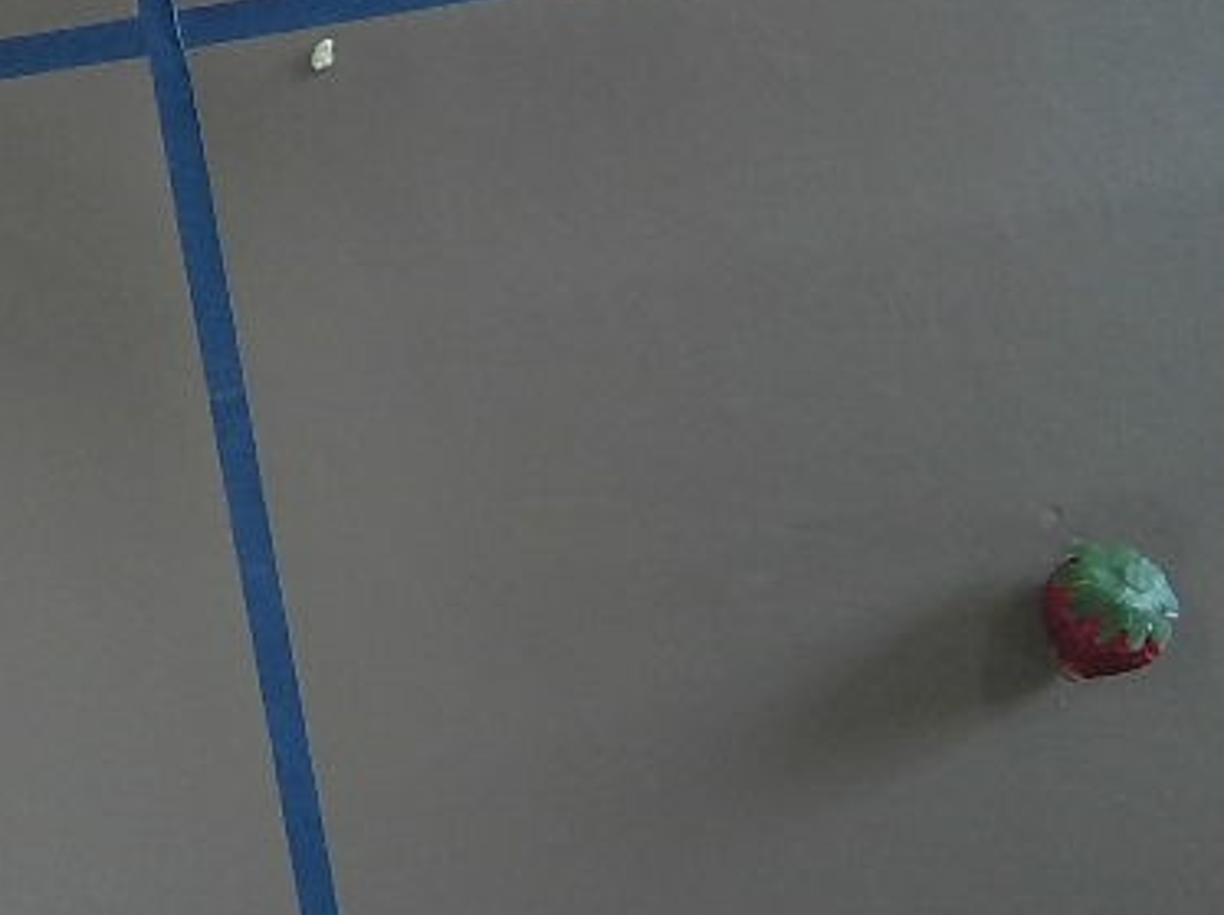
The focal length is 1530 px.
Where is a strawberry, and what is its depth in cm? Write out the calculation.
Location: (1114, 608)
Opposite edges: (1112, 546), (1112, 673)
Span in the image = 673 − 546 = 127 px
Physical span ≈ 3.1 cm
Depth = focal length × physical span ÷ span in the image = 1530 × 3.1 ÷ 127 = 37.3 cm
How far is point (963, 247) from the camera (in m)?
0.389
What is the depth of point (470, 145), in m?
0.387
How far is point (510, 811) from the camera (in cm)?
40.1
